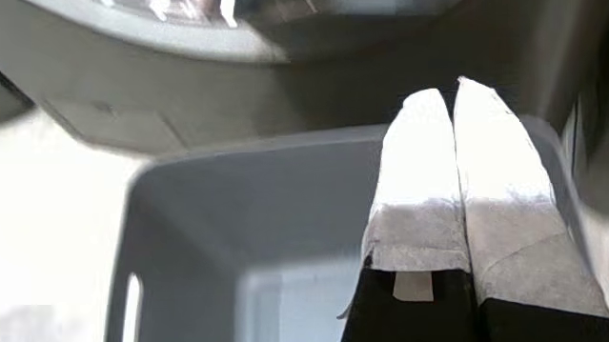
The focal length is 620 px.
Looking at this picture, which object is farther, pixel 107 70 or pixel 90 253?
pixel 90 253

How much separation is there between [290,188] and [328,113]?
109mm

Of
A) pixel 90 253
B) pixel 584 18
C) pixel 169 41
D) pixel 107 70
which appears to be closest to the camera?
pixel 584 18

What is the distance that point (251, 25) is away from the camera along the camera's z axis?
531 mm

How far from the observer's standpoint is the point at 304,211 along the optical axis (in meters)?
0.667

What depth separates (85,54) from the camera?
0.672 m

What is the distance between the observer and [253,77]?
0.637 m

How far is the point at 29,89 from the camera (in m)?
0.796

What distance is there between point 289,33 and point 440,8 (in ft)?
0.441

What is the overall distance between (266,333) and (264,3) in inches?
16.78

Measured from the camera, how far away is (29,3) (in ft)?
1.971

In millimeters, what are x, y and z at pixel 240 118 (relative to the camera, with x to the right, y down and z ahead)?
(-71, -61, 728)

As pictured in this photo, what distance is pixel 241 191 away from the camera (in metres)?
0.614

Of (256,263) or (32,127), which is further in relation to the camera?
(32,127)

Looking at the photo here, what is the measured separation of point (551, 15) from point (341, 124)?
0.285 metres

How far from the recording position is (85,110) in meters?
0.810

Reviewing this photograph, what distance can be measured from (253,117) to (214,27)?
0.190m

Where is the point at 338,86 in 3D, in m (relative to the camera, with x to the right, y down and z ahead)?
(0.035, -0.085, 0.621)

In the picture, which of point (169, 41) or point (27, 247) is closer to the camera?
point (169, 41)

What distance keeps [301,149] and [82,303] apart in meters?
0.436

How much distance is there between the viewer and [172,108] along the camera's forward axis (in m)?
0.741

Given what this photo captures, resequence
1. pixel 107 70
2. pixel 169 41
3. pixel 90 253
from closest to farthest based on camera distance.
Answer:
pixel 169 41
pixel 107 70
pixel 90 253

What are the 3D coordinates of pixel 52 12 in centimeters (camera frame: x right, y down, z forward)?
(-22.9, -14.7, 60.3)
